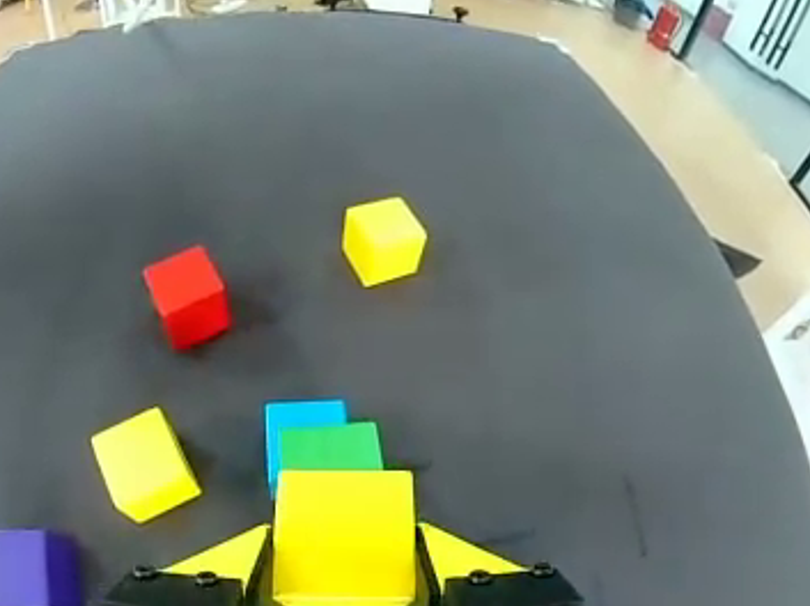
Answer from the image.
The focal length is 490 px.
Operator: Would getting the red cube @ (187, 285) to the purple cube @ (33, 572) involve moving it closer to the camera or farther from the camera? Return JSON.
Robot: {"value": "closer"}
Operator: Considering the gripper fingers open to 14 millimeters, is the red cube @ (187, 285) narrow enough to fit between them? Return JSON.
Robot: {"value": false}
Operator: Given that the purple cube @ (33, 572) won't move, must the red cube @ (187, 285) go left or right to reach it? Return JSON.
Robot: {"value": "left"}
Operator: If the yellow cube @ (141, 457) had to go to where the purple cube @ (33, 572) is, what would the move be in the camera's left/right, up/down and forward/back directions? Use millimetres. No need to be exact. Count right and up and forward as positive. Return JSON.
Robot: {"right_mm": -37, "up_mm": -40, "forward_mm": -29}
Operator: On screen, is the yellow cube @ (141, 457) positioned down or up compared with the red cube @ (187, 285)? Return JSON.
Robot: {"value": "down"}
